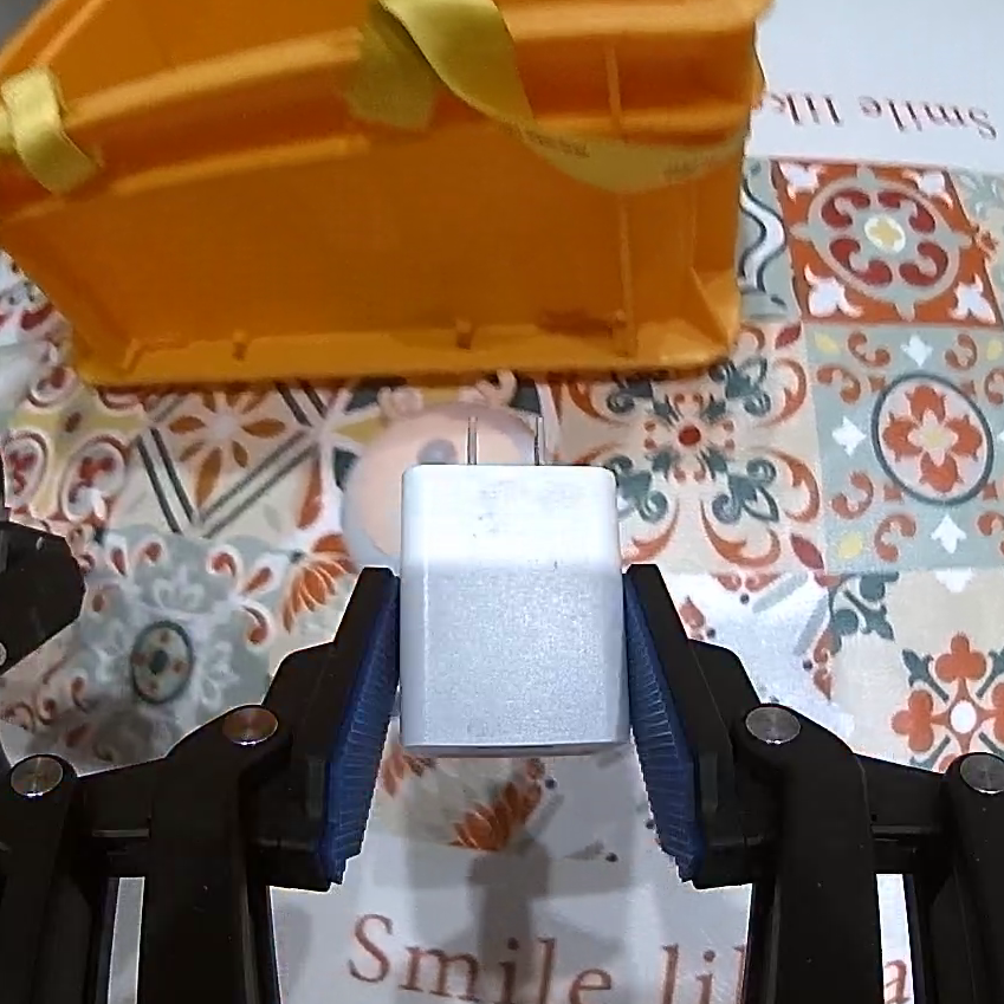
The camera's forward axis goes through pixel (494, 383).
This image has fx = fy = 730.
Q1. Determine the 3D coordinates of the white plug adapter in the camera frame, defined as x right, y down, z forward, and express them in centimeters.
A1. (0.1, 3.0, 11.1)

